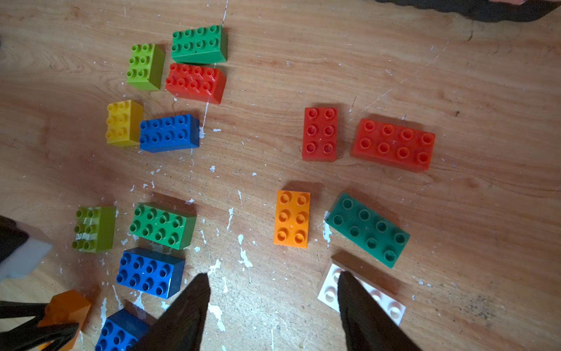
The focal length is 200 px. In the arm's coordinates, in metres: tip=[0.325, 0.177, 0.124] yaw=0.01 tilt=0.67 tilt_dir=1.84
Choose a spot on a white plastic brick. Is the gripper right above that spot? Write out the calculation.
White plastic brick: at (330, 290)
Spot straight below the gripper: (295, 249)
Error right in the picture ≈ 0.030 m
Error up in the picture ≈ -0.029 m
Picture right, in the arm's axes = (cos(yaw), sin(yaw)) = (cos(0.01), sin(0.01)) = (1.000, 0.010)
Picture up, in the arm's axes = (-sin(yaw), cos(yaw)) = (-0.010, 1.000)
Move = error right · picture right + error up · picture up = 0.030 · (1.000, 0.010) + (-0.029) · (-0.010, 1.000) = (0.030, -0.029) m
Goal = tip + move = (0.325, 0.177) + (0.030, -0.029) = (0.355, 0.148) m
Length of the move = √(0.030² + (-0.029)²) = 0.042 m
Lined up (within 0.02 m)? 0.042 ≥ 0.02, so no
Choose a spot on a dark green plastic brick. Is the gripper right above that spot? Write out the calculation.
Dark green plastic brick: at (367, 229)
Spot straight below the gripper: (295, 249)
Error right in the picture ≈ 0.063 m
Error up in the picture ≈ 0.018 m
Picture right, in the arm's axes = (cos(yaw), sin(yaw)) = (cos(0.01), sin(0.01)) = (1.000, 0.010)
Picture up, in the arm's axes = (-sin(yaw), cos(yaw)) = (-0.010, 1.000)
Move = error right · picture right + error up · picture up = 0.063 · (1.000, 0.010) + 0.018 · (-0.010, 1.000) = (0.063, 0.019) m
Goal = tip + move = (0.325, 0.177) + (0.063, 0.019) = (0.388, 0.196) m
Length of the move = √(0.063² + 0.019²) = 0.066 m
Lined up (within 0.02 m)? 0.066 ≥ 0.02, so no
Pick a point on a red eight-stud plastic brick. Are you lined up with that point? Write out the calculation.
Red eight-stud plastic brick: at (393, 144)
Spot straight below the gripper: (295, 249)
Error right in the picture ≈ 0.090 m
Error up in the picture ≈ 0.089 m
Picture right, in the arm's axes = (cos(yaw), sin(yaw)) = (cos(0.01), sin(0.01)) = (1.000, 0.010)
Picture up, in the arm's axes = (-sin(yaw), cos(yaw)) = (-0.010, 1.000)
Move = error right · picture right + error up · picture up = 0.090 · (1.000, 0.010) + 0.089 · (-0.010, 1.000) = (0.089, 0.090) m
Goal = tip + move = (0.325, 0.177) + (0.089, 0.090) = (0.414, 0.267) m
Length of the move = √(0.089² + 0.090²) = 0.127 m
Lined up (within 0.02 m)? 0.127 ≥ 0.02, so no
